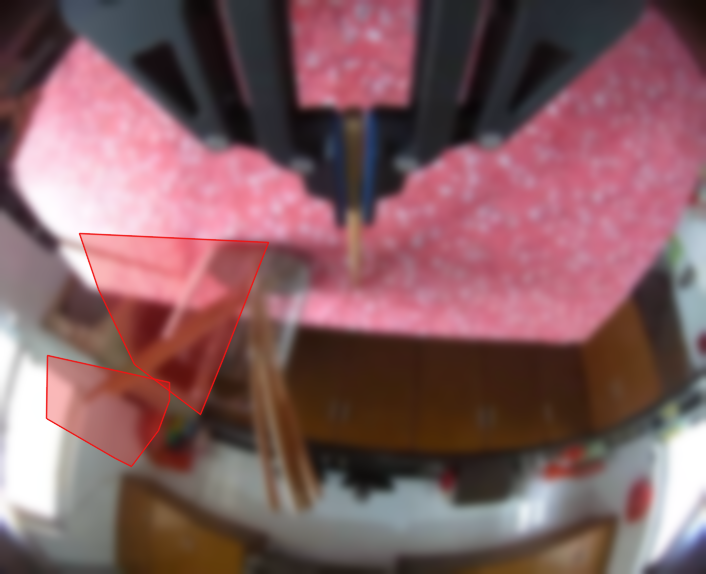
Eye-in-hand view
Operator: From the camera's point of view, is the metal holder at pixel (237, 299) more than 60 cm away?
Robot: No
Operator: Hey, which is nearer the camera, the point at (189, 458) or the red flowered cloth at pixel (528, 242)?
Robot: red flowered cloth at pixel (528, 242)
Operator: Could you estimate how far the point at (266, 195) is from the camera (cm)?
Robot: 24.4
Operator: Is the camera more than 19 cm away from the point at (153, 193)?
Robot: Yes
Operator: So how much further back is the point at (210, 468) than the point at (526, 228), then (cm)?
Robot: 128.0
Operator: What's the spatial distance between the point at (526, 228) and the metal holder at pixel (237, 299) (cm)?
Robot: 31.4
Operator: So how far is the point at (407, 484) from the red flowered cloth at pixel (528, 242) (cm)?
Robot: 180.0
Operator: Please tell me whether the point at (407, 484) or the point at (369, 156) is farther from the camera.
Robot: point at (407, 484)
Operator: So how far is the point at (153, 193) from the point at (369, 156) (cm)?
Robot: 31.1
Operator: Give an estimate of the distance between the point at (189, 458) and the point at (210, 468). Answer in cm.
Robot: 17.6
